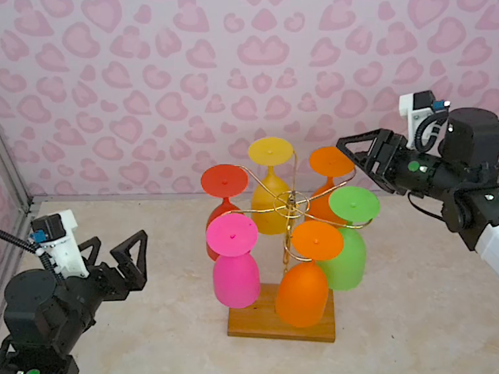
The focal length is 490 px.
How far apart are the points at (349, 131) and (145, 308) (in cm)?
60.2
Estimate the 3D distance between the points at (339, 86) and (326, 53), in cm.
8.1
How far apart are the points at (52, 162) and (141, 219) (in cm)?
25.0
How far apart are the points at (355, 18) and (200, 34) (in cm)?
29.7
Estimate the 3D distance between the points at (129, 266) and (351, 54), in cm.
64.2
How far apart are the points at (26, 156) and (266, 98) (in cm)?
57.9
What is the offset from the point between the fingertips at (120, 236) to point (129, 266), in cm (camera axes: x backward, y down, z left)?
8.6, 4.0, -3.2
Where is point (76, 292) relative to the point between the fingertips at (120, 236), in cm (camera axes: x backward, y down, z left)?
10.1, 7.2, 3.4
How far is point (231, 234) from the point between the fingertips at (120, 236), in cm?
16.8
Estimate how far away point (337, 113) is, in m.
1.091
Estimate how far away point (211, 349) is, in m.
0.967
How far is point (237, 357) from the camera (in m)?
0.959
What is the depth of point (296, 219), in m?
0.774
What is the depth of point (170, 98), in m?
1.055
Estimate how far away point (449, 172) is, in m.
0.663
